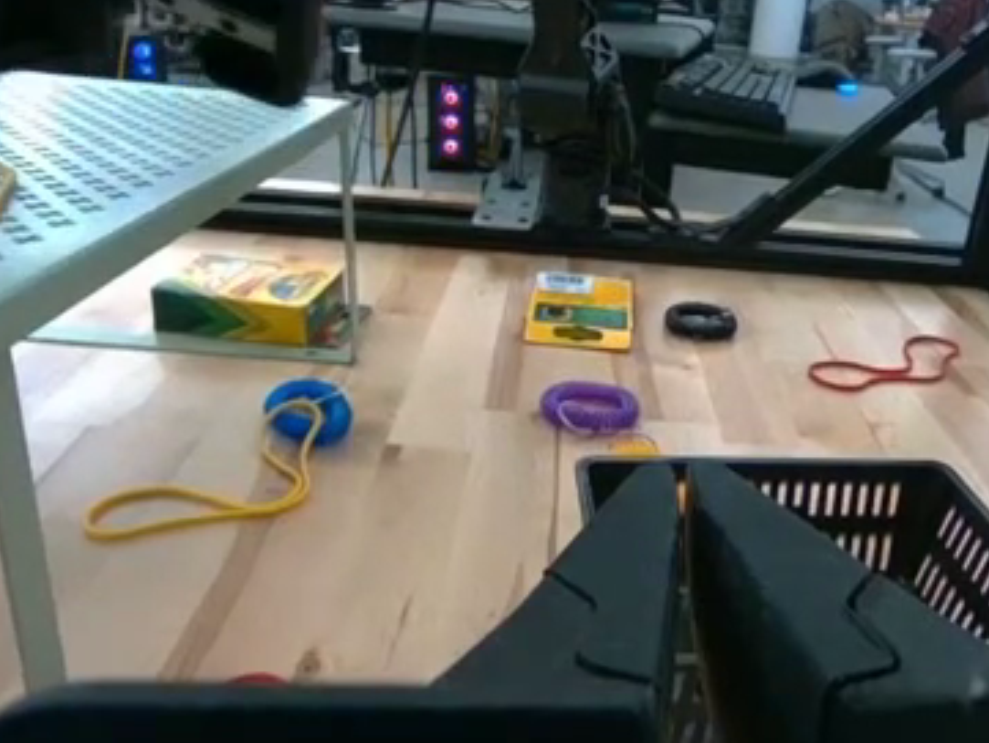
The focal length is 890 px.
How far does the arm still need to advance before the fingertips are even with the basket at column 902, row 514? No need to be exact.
Roughly 23cm.
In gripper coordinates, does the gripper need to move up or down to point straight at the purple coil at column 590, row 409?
Down.
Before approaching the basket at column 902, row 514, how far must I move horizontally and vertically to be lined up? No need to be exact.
12cm right, 14cm down.
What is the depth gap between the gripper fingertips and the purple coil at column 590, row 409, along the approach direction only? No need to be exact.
Roughly 36cm.
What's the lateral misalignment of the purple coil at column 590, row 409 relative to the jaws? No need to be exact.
2cm left.
